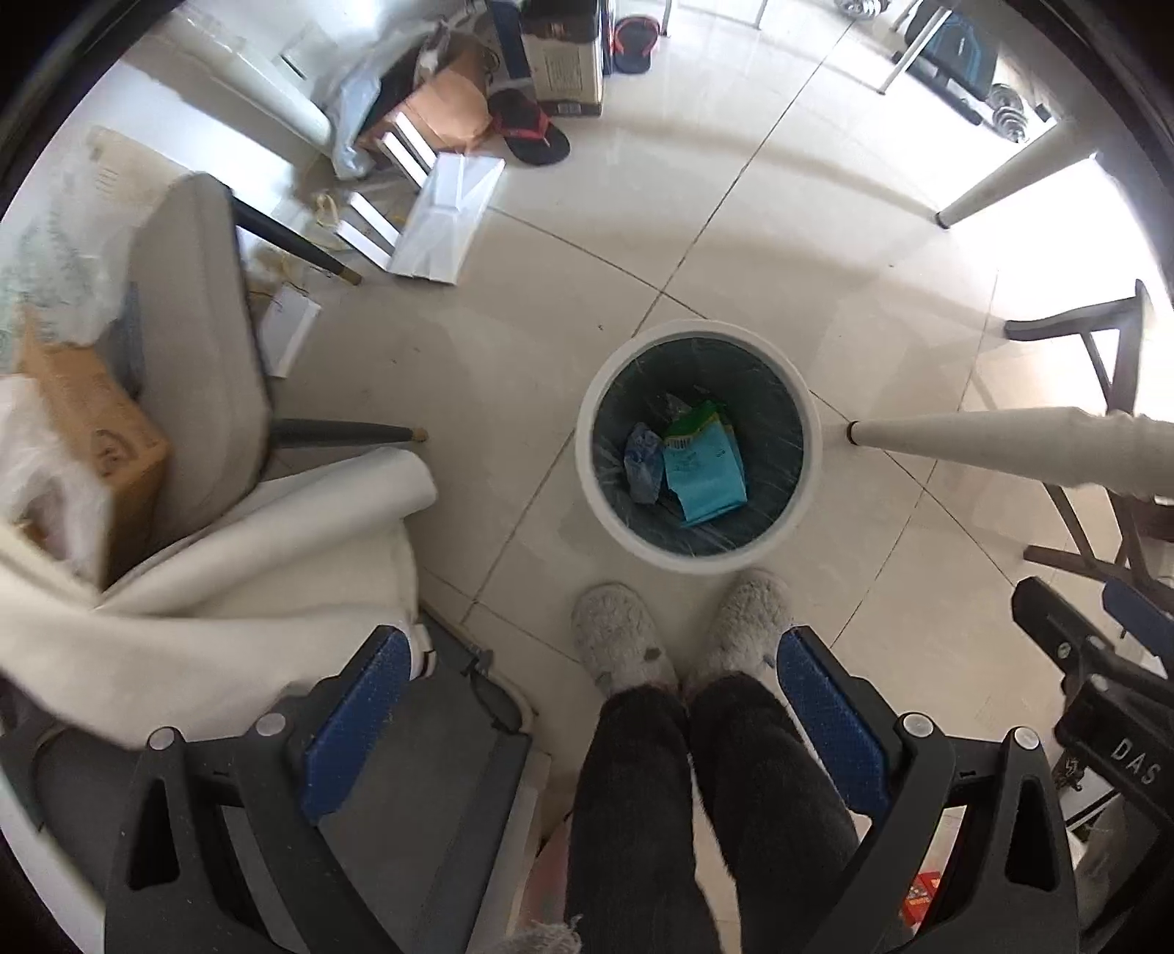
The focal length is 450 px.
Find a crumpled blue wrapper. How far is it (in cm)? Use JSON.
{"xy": [642, 461], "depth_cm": 56.7}
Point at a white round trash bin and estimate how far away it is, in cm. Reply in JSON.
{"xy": [587, 470], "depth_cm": 43.1}
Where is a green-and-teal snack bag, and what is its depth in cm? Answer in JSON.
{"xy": [704, 470], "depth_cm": 55.0}
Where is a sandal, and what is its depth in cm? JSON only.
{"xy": [535, 139], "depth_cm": 60.9}
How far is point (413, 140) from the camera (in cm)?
53.2
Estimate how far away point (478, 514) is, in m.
0.711
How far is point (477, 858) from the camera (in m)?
0.379
